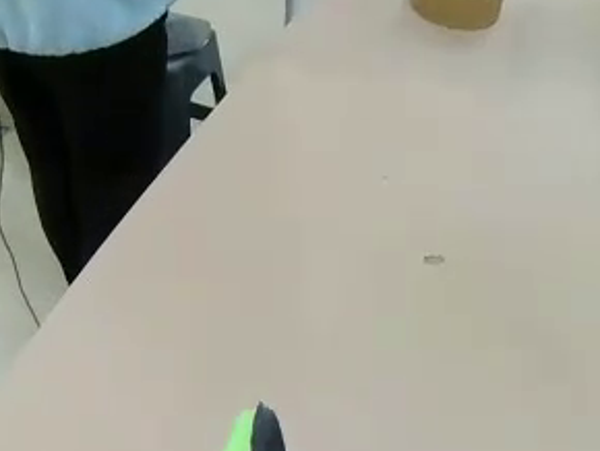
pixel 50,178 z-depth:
111.5 cm
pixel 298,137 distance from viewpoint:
67.1 cm
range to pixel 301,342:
51.4 cm
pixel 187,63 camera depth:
158.5 cm
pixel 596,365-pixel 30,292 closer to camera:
pixel 596,365
